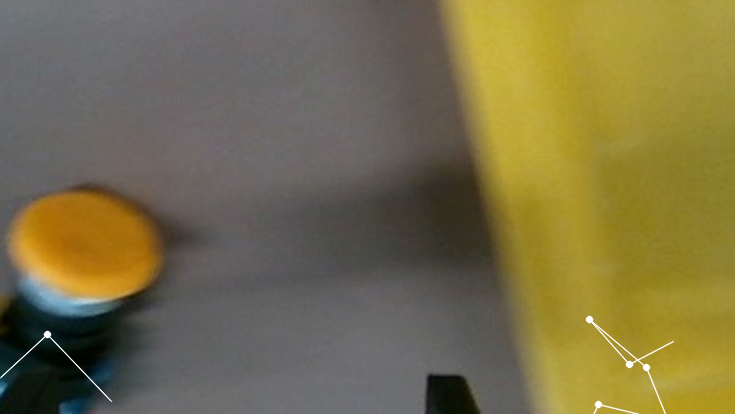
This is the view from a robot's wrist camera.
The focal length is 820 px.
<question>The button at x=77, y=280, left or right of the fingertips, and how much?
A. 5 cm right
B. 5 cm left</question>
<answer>B</answer>
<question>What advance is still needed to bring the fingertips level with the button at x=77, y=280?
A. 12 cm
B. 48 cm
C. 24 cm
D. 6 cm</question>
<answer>D</answer>
